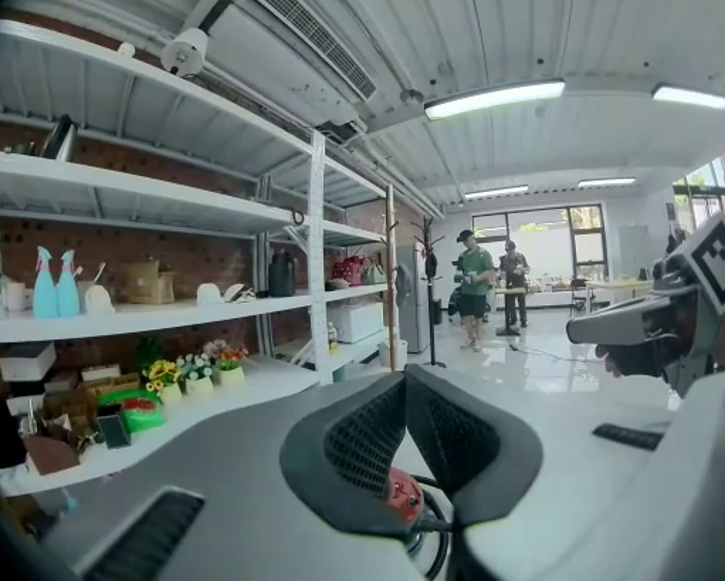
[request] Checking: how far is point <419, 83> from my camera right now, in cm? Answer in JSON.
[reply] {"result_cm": 140.6}
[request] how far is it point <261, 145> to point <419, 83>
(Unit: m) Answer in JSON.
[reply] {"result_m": 1.576}
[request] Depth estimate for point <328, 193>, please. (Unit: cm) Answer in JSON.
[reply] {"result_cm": 183.2}
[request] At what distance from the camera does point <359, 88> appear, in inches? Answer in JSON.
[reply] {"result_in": 50.6}
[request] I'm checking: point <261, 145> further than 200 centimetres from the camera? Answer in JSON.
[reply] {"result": false}
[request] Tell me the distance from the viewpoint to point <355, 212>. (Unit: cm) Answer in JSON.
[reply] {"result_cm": 259.9}
